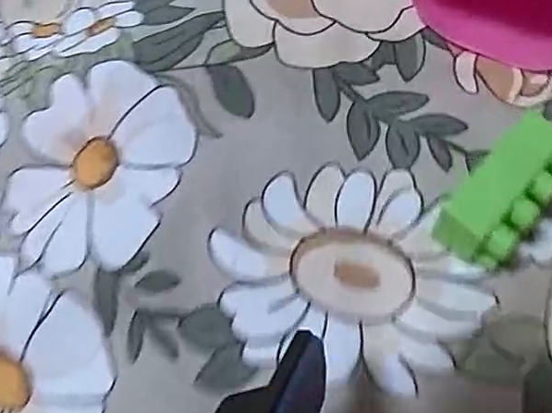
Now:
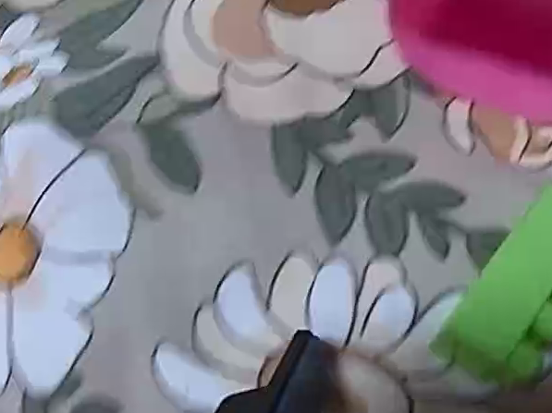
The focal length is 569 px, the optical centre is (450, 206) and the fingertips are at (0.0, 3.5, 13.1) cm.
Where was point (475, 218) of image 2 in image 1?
[474, 142]
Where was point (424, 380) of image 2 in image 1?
[425, 261]
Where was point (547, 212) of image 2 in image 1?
[525, 132]
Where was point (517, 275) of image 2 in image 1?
[498, 175]
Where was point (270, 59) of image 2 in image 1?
[313, 18]
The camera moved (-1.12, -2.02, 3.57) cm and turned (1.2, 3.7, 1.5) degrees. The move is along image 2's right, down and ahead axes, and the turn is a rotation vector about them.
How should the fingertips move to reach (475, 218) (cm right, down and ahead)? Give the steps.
In image 1: (474, 142)
Lens distortion: small
Without the rotation = (474, 142) rotated by (-1.2, -3.7, -1.5) degrees = (436, 154)
Shift in y = 154 - 218 = -64 px
Pixels from centre = 154 - 206 = -52 px
Depth = (focal length × move down - pixels from centre × move ahead) / shift = (569 × (-2.02) - (-52) × 3.57) / (-64) = (-1149.38 - (-185.64)) / (-64) = -963.74 / (-64) = 15.1 cm
Right of the camera = (x - centre x) × depth / focal length = (475 - 450) × 15.1 / 569 = 0.7 cm
Down from the camera = (y - centre y) × depth / focal length = (218 - 206) × 15.1 / 569 = 0.3 cm
From the fingertips = (right, down, depth) - fingertips = (0.7, 0.3, 15.1) - (0.0, 3.5, 13.1) = (0.7, -3.2, 2.0) cm
Between the fingers? no
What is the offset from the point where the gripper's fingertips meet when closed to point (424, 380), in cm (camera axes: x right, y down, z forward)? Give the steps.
In image 1: (425, 261)
Lens distortion: small
Without the rotation = (425, 261) rotated by (-1.2, -3.7, -1.5) degrees = (390, 274)
Shift in y = 274 - 380 = -106 px
Pixels from centre = 274 - 206 = 68 px
Depth = (focal length × move down - pixels from centre × move ahead) / shift = (569 × (-2.02) - 68 × 3.57) / (-106) = (-1149.38 - 242.76) / (-106) = -1392.14 / (-106) = 13.1 cm
Right of the camera = (x - centre x) × depth / focal length = (424 - 450) × 13.1 / 569 = -0.6 cm
Down from the camera = (y - centre y) × depth / focal length = (380 - 206) × 13.1 / 569 = 4.0 cm
From the fingertips = (right, down, depth) - fingertips = (-0.6, 4.0, 13.1) - (0.0, 3.5, 13.1) = (-0.6, 0.5, 0.0) cm
Between the fingers? yes
